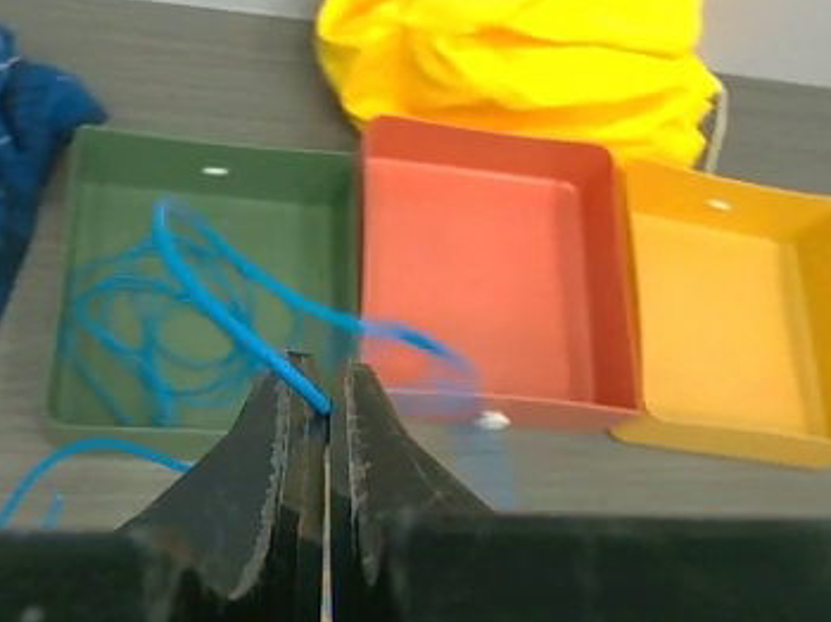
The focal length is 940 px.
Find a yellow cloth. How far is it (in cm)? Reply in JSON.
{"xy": [523, 48], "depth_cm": 64.5}
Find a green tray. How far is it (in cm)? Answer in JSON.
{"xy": [281, 205], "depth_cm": 67.0}
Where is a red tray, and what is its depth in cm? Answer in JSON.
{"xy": [497, 252], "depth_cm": 67.9}
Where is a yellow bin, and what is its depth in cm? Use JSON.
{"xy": [751, 321], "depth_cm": 71.6}
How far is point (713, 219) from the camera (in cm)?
73.7
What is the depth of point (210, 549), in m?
0.074
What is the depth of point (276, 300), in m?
0.636
